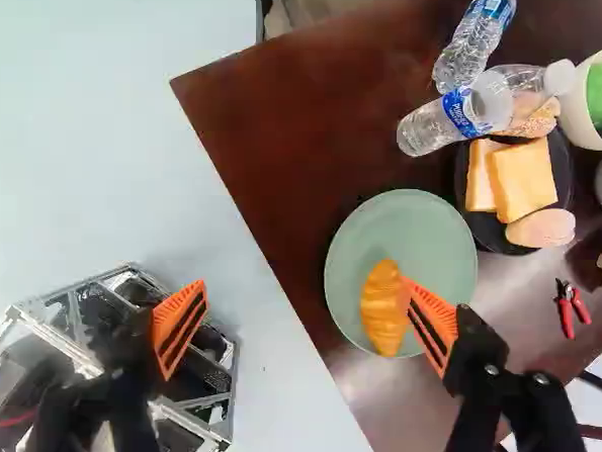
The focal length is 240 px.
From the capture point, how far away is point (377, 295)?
0.343 metres

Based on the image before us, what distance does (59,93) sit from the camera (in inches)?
36.80

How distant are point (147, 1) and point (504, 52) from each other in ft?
4.136

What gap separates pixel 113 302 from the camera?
69.9cm

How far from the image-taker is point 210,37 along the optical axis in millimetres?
1027

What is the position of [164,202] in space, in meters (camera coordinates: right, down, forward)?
(-0.566, -0.095, 1.013)

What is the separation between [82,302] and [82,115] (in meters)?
0.756

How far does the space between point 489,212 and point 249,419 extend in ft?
4.233

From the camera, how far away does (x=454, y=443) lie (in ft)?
0.257

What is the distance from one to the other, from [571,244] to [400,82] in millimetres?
456

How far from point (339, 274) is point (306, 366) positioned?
3.266ft

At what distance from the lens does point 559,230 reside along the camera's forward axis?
0.371m

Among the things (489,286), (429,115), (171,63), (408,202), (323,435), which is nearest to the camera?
(429,115)

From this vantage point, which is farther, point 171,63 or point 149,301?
point 171,63

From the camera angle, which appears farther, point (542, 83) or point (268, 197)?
point (268, 197)

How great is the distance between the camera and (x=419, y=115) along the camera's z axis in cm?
33.0

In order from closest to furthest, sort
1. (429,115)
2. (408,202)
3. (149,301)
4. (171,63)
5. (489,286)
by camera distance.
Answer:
(429,115), (408,202), (489,286), (149,301), (171,63)

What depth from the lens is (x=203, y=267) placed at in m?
1.044

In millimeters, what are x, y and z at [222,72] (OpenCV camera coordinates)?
(-105, -203, 330)

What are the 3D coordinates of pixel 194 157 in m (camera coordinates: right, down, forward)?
(-0.445, -0.286, 1.030)

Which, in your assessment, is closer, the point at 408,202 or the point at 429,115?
the point at 429,115

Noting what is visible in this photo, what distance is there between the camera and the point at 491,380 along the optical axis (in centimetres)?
9.9

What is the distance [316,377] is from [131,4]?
1790mm
